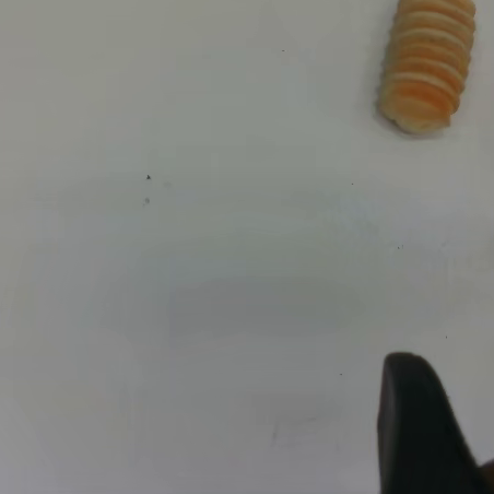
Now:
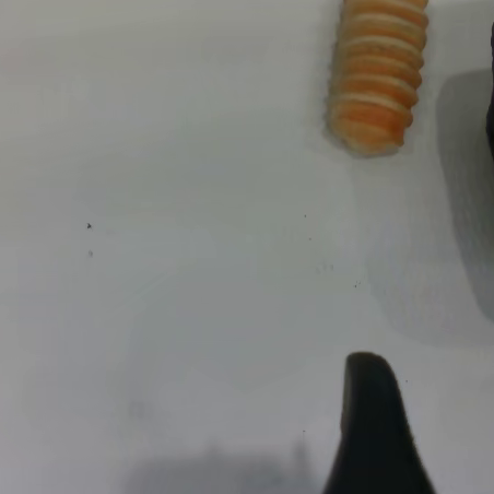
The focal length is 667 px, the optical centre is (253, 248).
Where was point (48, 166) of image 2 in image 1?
[118, 125]
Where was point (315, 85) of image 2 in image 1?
[368, 77]
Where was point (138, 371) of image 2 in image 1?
[184, 305]
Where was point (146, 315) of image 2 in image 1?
[197, 257]
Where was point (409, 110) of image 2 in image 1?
[457, 95]
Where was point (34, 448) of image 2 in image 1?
[77, 367]
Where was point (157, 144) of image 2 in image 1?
[220, 115]
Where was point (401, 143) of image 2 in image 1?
[448, 126]
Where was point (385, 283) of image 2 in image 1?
[429, 247]
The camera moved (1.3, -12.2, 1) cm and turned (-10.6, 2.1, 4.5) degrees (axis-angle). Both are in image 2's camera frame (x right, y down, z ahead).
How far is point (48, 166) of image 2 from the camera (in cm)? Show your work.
In image 1: (118, 125)
Lens distortion: small
With the camera's turn undone = (118, 125) rotated by (10.6, -2.1, -4.5) degrees = (70, 3)
Shift in y = 3 − 166 = -163 px
Pixels from centre = 3 − 248 = -245 px
Depth = (focal length × move down − pixels from centre × move ahead) / shift = (667 × (-12.2) − (-245) × 1) / (-163) = (-8137.4 − (-245)) / (-163) = -7892.4 / (-163) = 48.4 cm
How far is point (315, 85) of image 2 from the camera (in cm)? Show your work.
In image 1: (368, 77)
Lens distortion: small
With the camera's turn undone = (368, 77) rotated by (10.6, -2.1, -4.5) degrees = (330, -70)
Shift in y = -70 − 85 = -155 px
Pixels from centre = -70 − 248 = -318 px
Depth = (focal length × move down − pixels from centre × move ahead) / shift = (667 × (-12.2) − (-318) × 1) / (-155) = (-8137.4 − (-318)) / (-155) = -7819.4 / (-155) = 50.4 cm
